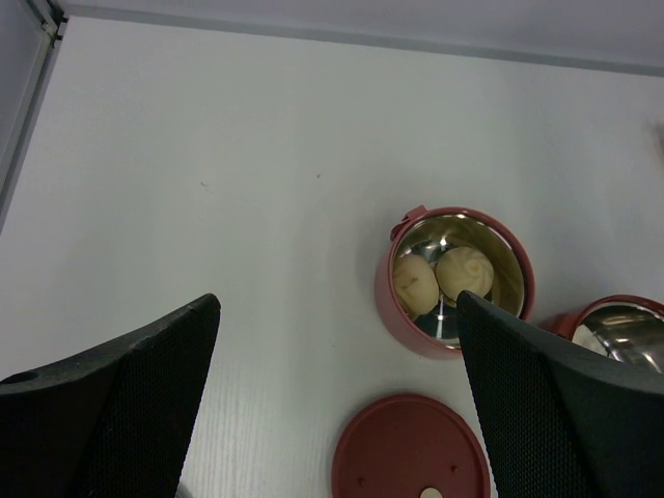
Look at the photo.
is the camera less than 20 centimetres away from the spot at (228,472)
No
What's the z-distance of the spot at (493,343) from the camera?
Its depth is about 11.1 centimetres.
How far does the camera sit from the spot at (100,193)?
About 44.0 centimetres from the camera.
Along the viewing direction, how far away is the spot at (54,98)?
Depth: 47.6 centimetres.
